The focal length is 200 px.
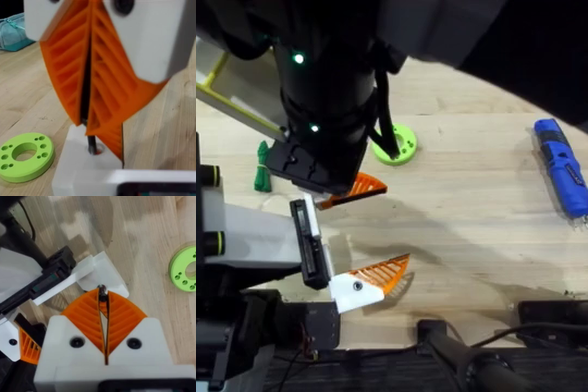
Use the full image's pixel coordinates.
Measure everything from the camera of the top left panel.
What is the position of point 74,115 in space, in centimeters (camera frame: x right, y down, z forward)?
(-1.5, 1.2, 13.5)

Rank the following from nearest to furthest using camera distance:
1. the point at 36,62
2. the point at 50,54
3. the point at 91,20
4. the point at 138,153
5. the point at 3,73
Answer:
1. the point at 91,20
2. the point at 50,54
3. the point at 138,153
4. the point at 3,73
5. the point at 36,62

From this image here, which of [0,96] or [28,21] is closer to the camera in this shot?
[28,21]

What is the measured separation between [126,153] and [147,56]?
291 mm

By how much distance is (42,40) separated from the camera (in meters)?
0.13

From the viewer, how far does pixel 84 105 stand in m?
0.13

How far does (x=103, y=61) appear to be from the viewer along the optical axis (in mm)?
112

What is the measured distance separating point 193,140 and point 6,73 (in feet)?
1.71

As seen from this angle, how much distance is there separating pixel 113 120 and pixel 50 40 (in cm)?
6.3

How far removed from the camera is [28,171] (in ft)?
1.01

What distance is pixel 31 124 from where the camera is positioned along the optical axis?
419 millimetres

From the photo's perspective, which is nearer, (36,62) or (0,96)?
(0,96)

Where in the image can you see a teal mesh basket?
[11, 32]

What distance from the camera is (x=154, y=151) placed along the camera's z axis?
35.2cm

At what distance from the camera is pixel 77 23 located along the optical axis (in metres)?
0.12

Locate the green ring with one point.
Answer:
(24, 157)

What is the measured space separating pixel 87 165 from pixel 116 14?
9.2 cm

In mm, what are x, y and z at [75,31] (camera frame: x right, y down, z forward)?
(-12, -38, 117)

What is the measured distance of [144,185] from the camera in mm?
93
